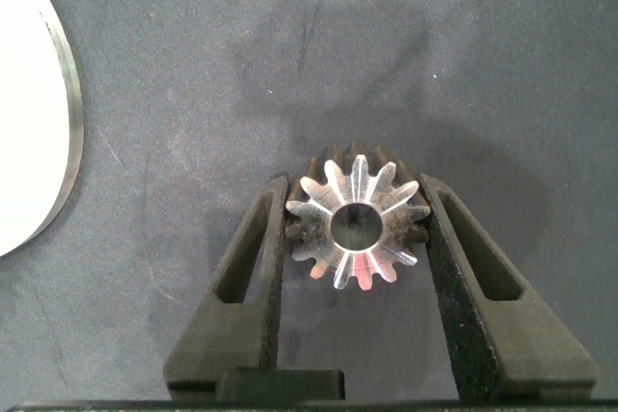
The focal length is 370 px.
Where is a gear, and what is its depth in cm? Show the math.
Location: (376, 210)
Opposite edges: (352, 164), (368, 289)
Span in pixels = √((368 - 352)² + (289 - 164)²) = 126 px
True span ≈ 3.9 cm
Depth = focal length × true span / span in pixels = 370 × 3.9 / 126 = 11.5 cm
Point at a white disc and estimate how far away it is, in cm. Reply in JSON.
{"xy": [12, 85], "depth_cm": 11.6}
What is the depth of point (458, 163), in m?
0.12
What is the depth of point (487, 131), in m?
0.12
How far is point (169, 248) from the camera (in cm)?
14.2
